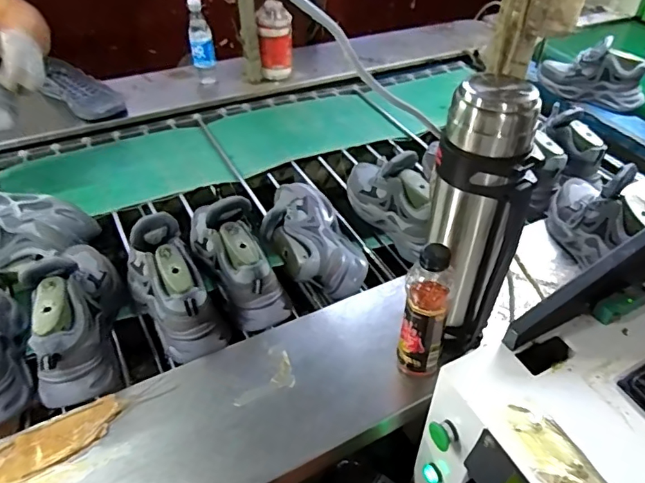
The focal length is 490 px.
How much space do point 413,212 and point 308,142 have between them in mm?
520

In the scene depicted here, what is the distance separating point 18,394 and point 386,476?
82.7 cm

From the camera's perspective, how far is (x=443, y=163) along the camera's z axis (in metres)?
0.610

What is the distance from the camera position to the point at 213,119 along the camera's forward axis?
1.400 meters

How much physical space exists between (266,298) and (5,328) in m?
0.395

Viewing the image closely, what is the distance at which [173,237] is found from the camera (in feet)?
2.783

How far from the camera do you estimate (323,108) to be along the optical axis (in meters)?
1.476

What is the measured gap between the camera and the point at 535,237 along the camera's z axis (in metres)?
0.968

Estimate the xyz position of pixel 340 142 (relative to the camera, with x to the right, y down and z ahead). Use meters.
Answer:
(0.057, -0.266, 1.395)

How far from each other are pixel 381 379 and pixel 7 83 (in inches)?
37.35

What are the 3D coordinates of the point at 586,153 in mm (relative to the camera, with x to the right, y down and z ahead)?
(608, -199, 1092)

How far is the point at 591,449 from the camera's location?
1.571 feet

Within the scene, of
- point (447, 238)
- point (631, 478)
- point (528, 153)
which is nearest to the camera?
point (631, 478)

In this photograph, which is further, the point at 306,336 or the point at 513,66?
the point at 306,336

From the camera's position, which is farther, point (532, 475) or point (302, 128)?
point (302, 128)

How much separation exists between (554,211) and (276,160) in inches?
26.92

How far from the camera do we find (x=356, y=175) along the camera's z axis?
3.499 ft

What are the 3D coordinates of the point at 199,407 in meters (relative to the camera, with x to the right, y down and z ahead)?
(-0.175, 0.241, 0.699)

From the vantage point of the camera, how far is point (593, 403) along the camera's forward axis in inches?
20.36

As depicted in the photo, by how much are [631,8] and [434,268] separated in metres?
1.975

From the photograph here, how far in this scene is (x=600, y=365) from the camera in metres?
0.563

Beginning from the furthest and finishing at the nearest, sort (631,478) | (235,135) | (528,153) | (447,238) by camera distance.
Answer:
(235,135) > (447,238) > (528,153) > (631,478)

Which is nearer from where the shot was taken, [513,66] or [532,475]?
[532,475]
